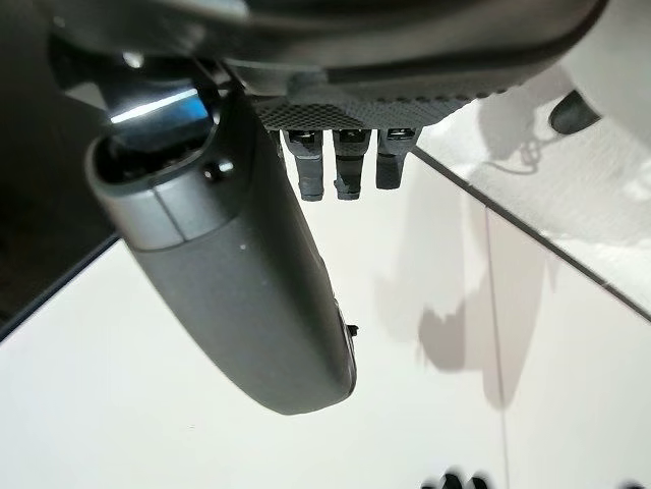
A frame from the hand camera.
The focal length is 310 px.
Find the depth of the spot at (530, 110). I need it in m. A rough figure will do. 0.50
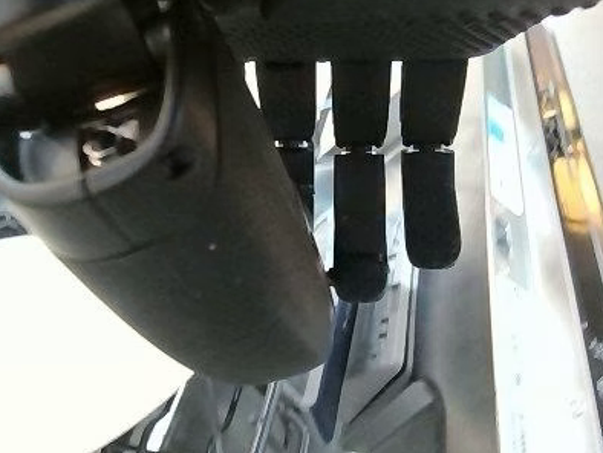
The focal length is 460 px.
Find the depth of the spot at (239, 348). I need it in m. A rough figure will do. 0.08
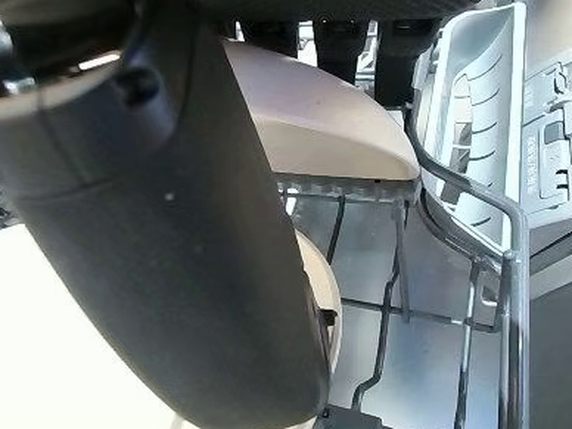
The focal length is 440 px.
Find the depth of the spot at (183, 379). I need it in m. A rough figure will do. 0.08
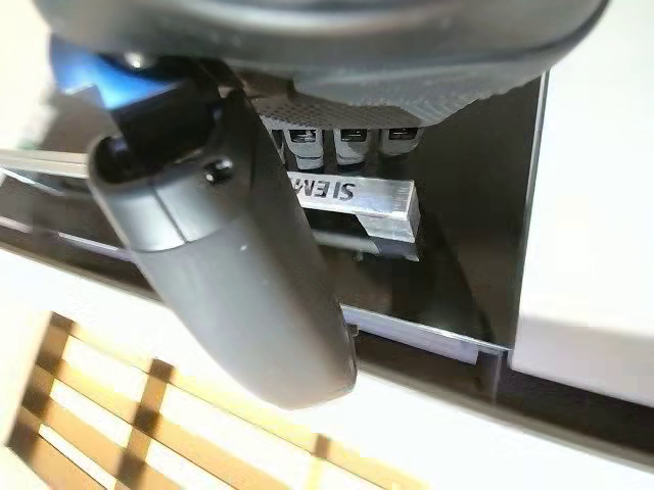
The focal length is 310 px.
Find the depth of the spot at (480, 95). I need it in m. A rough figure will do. 0.06
